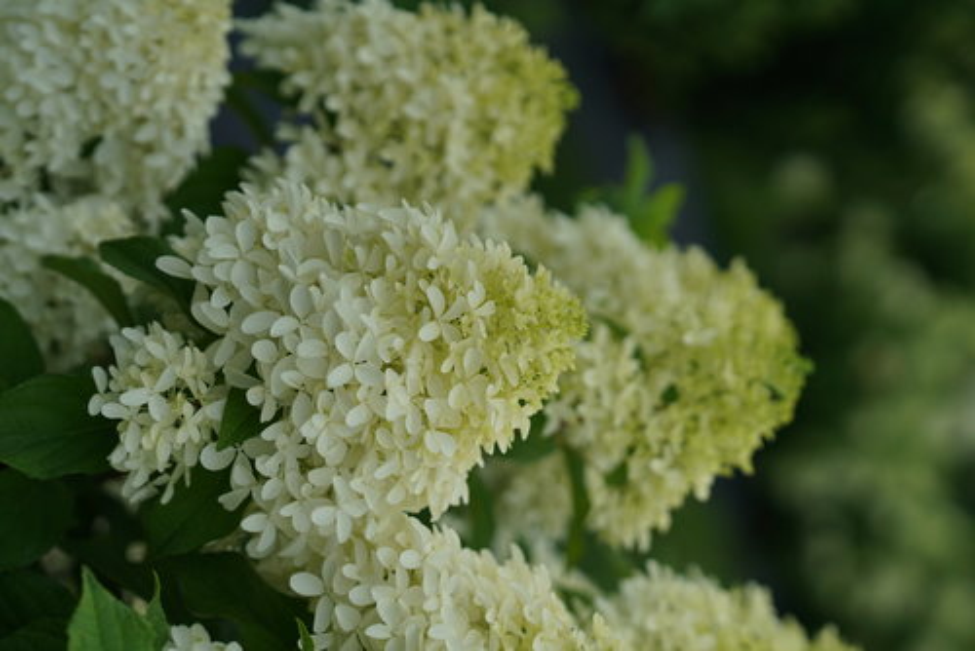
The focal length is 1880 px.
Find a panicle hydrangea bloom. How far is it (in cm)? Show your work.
Location: (377, 336)
Edge pixels: (174, 242), (537, 410)
Apparent size = sqrt((537 - 174)^2 + (410 - 242)^2) = 400 px
Physical size ≈ 16.0 cm
Distance = focal length * physical size / apparent size = 1880 * 16.0 / 400 = 75.2 cm
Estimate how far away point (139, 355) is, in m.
0.763
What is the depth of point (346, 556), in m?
0.773
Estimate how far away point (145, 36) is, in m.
0.875
